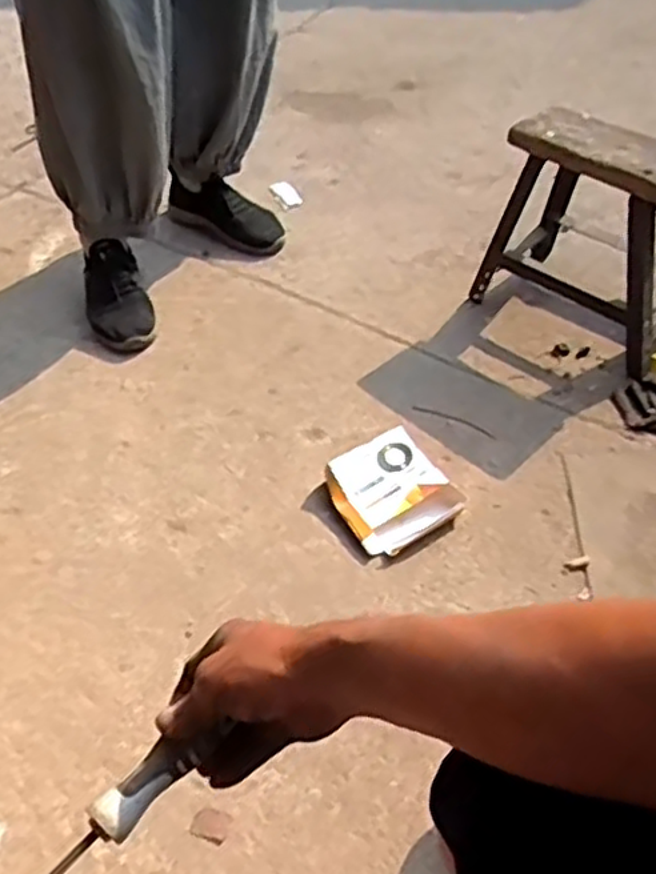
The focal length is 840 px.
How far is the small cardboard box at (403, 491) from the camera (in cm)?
101.3
